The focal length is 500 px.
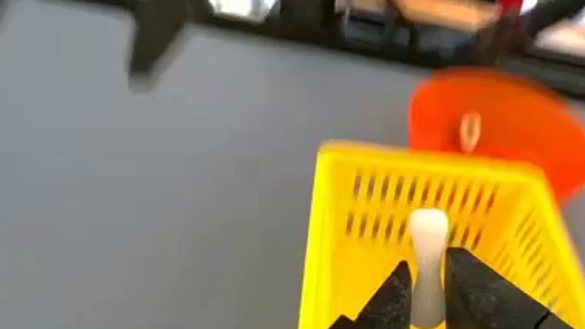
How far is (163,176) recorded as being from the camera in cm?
29.8

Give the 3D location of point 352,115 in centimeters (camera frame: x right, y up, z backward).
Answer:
(4.4, 3.5, -36.0)

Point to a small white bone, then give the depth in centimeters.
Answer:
(431, 252), 9.6 centimeters

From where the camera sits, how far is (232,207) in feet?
0.932

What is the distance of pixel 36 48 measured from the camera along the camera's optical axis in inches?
15.28

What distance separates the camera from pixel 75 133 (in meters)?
0.321

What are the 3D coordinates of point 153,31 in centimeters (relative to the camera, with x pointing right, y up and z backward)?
(-3.3, 3.3, -13.1)

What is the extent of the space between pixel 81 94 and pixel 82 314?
0.169m

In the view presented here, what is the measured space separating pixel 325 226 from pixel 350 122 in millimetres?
144

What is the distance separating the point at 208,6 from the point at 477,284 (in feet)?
1.293

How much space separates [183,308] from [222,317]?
18mm

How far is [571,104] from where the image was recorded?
1.294ft

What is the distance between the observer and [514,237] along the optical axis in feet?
0.796

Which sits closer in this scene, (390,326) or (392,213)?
(390,326)

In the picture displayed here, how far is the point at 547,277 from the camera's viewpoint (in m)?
0.207

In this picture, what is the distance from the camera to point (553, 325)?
65mm

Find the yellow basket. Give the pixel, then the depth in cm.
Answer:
(373, 198), 25.2 cm

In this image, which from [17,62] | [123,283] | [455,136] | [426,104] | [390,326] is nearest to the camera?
[390,326]
